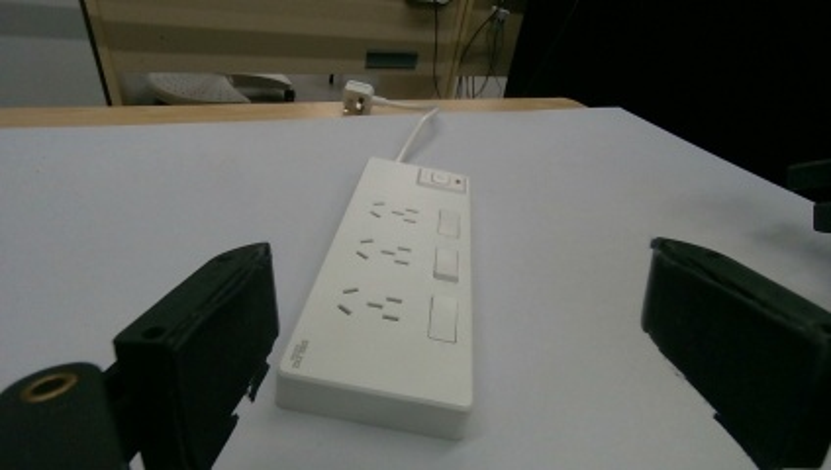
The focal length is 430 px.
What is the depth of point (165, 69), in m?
1.309
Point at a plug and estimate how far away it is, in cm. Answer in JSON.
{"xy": [359, 93], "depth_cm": 51.5}
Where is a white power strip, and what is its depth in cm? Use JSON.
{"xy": [377, 365], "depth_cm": 18.8}
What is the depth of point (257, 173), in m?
0.343
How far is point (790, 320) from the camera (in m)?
0.062
